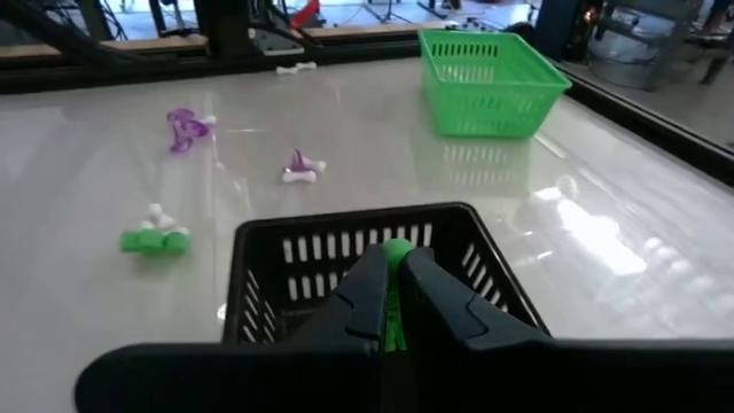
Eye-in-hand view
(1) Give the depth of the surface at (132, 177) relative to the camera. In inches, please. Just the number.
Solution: 11.1
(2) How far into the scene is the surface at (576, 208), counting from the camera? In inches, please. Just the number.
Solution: 10.7
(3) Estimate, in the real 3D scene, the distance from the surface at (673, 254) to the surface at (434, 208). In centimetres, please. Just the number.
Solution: 17.8
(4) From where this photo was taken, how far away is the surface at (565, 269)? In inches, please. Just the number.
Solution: 8.9
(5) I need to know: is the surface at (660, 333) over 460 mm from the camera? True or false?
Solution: False
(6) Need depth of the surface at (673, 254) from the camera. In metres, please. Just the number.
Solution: 0.238
